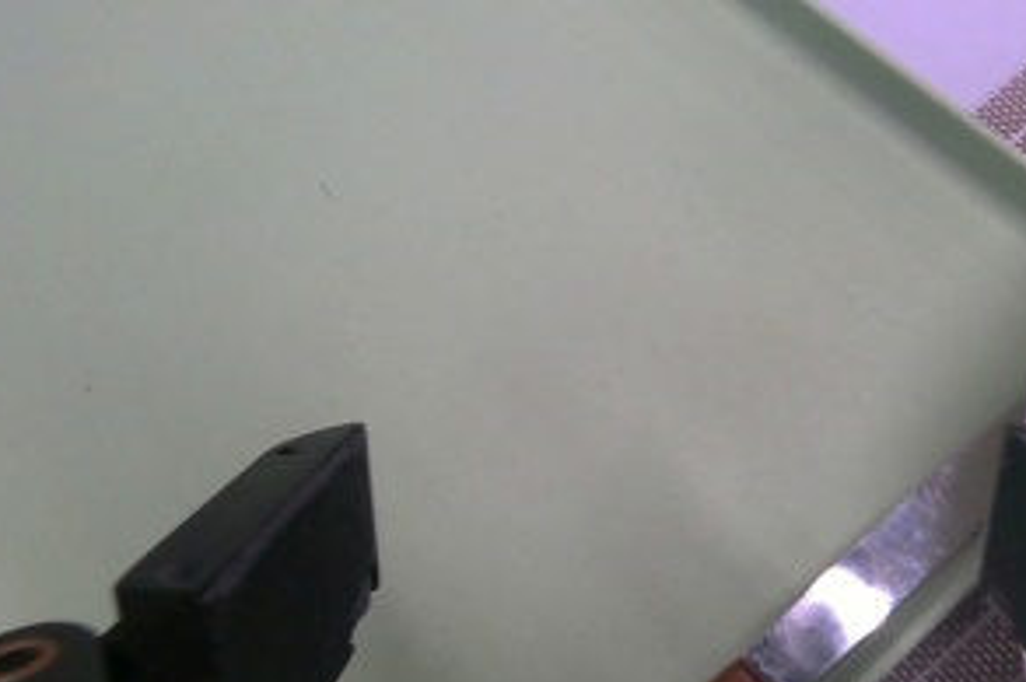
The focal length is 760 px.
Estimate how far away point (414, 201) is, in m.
0.203
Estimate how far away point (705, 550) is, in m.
0.170
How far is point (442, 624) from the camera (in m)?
0.168
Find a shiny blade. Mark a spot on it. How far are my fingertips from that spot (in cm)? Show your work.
Where the fingertips would meet: pixel (668, 463), depth ≈ 11.2 cm
Shiny blade: pixel (933, 526), depth ≈ 16.5 cm
Ahead = object depth − fingertip depth = 16.5 − 11.2 = 5.3 cm
Right of the fingertips ≈ 6.2 cm
Down from the fingertips ≈ 1.7 cm
Distance = √(ahead² + right² + down²) = √(5.3² + 6.2² + 1.7²) = 8.3 cm
